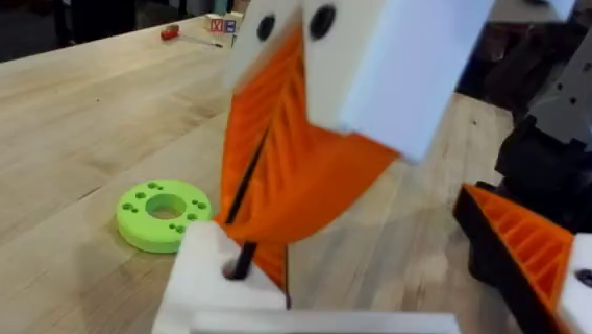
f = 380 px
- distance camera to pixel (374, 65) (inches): 4.3
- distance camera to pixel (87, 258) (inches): 12.5
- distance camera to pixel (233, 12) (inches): 37.9
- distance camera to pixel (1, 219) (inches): 13.0
